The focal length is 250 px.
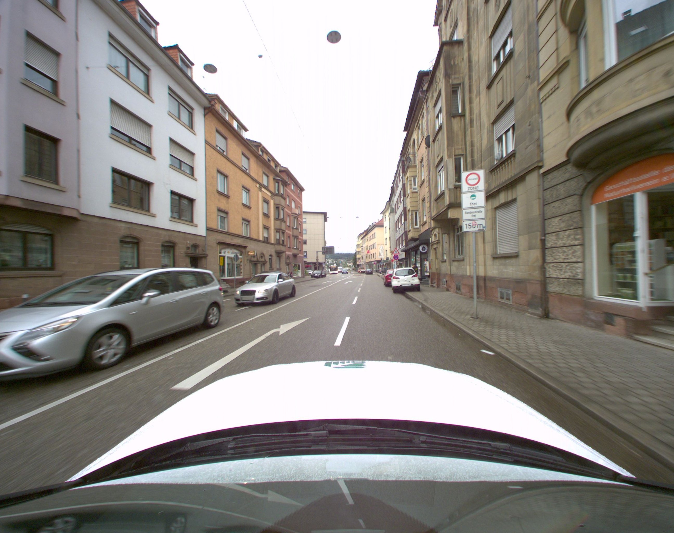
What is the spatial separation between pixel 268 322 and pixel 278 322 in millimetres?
270

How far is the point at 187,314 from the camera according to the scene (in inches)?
227

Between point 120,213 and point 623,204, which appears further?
point 120,213

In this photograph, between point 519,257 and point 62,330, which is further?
point 519,257

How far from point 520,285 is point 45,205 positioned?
650 inches

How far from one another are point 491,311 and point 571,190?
386 cm

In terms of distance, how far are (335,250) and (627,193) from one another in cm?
5285

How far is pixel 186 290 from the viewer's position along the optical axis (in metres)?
5.97

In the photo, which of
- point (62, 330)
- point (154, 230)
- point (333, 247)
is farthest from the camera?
point (333, 247)

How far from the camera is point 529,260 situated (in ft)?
24.1

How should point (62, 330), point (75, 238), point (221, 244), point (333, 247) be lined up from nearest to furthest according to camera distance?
point (62, 330)
point (75, 238)
point (221, 244)
point (333, 247)

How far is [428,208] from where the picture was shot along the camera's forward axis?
19164 millimetres

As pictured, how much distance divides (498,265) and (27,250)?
1738 centimetres

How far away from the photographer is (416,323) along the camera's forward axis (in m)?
7.02

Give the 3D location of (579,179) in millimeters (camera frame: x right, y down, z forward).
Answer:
(5306, -1876, 5624)

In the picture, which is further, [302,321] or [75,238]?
[75,238]

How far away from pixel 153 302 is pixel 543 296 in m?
9.39

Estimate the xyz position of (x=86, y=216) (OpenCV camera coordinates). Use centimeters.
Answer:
(-1121, -209, 1109)

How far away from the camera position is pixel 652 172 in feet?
14.3

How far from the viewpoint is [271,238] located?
31.8 metres

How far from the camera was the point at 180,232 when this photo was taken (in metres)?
16.5

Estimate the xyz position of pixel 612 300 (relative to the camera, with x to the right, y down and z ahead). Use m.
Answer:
(5.51, 0.71, 5.13)

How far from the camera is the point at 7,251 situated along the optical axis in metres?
9.06
